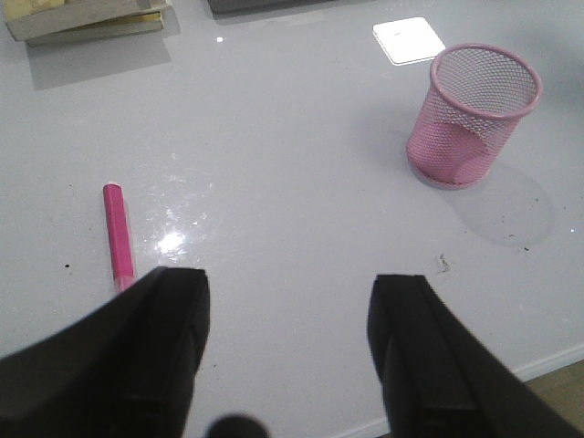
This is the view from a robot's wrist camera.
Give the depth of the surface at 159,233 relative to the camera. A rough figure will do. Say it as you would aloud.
three hundred ninety-one millimetres
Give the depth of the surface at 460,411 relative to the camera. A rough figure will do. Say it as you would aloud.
seventy-two millimetres
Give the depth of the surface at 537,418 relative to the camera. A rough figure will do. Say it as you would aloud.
sixty-nine millimetres
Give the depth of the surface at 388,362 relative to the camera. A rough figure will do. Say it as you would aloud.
ninety-five millimetres
